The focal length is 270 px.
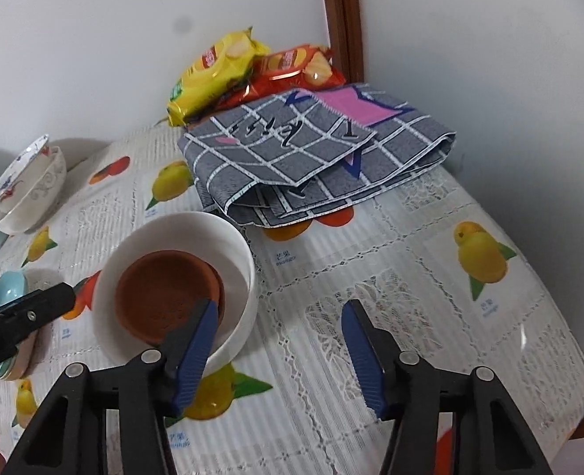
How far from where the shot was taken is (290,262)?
0.729ft

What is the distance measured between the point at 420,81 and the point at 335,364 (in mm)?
446

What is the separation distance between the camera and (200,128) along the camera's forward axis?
291 millimetres

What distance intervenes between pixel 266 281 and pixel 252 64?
0.967ft

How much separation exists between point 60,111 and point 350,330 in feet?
1.96

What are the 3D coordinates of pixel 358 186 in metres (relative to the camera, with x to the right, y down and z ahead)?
(0.061, -0.046, 0.240)

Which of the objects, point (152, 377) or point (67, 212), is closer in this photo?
point (152, 377)

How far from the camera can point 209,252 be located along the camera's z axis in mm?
192

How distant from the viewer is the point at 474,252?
0.19m

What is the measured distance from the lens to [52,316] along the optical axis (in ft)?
0.35

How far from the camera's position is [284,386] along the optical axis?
0.538 feet

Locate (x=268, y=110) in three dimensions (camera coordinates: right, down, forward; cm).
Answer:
(-2.6, -14.7, 29.1)

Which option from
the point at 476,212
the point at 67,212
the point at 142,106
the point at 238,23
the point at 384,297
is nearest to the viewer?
the point at 384,297

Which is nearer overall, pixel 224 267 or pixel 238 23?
pixel 224 267

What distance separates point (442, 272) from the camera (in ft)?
0.62

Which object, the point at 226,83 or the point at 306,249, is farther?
the point at 226,83

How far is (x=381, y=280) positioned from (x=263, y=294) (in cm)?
9.1

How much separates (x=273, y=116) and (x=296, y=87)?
97 millimetres

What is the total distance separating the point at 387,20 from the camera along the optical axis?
0.35m

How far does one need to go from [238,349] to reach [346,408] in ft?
0.27

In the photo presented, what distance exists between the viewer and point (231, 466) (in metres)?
0.13

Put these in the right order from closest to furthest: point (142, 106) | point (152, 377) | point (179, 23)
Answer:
point (152, 377)
point (179, 23)
point (142, 106)

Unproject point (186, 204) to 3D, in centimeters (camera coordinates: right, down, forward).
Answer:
(-11.7, -3.7, 28.4)
